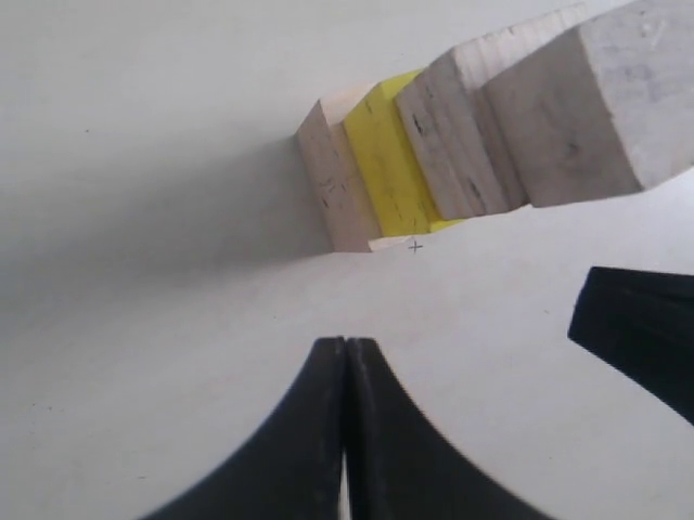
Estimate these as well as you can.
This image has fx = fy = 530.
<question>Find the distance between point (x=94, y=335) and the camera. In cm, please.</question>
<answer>29.6</answer>
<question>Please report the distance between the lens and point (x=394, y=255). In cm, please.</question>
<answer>34.1</answer>
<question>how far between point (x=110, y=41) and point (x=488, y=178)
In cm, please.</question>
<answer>24.4</answer>
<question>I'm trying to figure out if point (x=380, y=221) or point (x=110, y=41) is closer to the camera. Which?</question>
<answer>point (x=380, y=221)</answer>
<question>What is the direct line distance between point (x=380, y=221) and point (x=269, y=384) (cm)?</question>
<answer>13.3</answer>
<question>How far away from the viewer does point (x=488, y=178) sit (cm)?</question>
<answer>15.5</answer>
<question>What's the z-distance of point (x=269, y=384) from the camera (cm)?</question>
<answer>31.9</answer>
